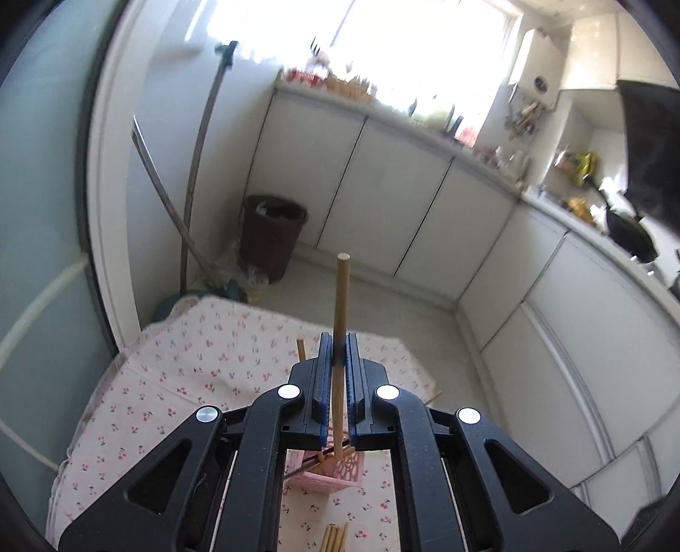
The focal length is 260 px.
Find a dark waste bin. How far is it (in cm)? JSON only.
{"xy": [275, 221], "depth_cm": 87.1}
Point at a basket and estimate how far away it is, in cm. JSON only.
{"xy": [329, 478], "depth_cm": 22.5}
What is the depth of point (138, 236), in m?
0.466
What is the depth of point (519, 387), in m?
0.717
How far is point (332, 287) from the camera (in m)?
1.194
